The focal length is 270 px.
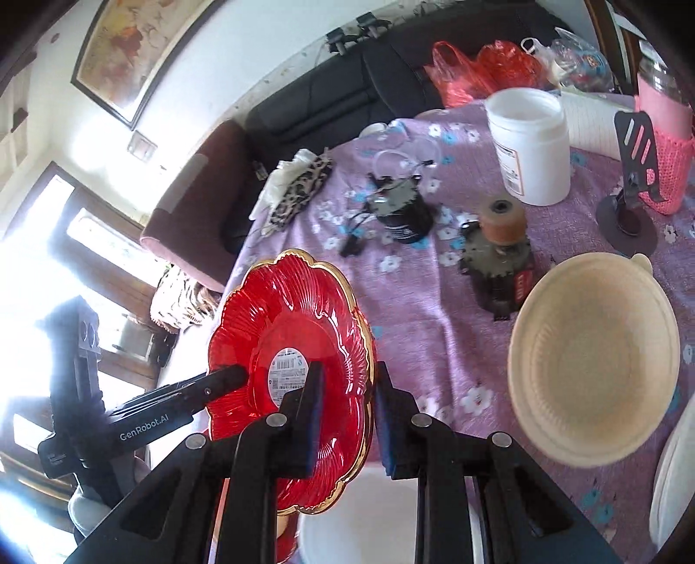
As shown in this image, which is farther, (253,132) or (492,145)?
(253,132)

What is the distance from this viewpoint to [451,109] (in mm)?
349

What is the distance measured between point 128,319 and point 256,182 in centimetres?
240.5

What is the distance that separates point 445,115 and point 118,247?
11.191 feet

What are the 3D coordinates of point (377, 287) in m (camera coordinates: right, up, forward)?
(0.039, 0.014, 0.298)

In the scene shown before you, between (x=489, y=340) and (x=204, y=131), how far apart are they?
2.149 metres

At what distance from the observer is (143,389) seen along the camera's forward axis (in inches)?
91.46

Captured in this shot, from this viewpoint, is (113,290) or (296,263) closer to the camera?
(296,263)

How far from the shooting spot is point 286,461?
66mm

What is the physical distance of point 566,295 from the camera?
5.83 inches

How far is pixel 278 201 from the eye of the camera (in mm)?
479

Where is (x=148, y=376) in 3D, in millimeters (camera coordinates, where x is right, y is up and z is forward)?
(-2257, -890, 2408)

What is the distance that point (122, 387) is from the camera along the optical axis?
2111 mm

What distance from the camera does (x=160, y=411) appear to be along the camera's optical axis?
11.4 centimetres

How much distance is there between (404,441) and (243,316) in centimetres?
15.9

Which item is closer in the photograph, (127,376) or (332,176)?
(332,176)

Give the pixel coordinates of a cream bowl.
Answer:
(595, 373)

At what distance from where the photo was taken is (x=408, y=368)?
9.24 inches
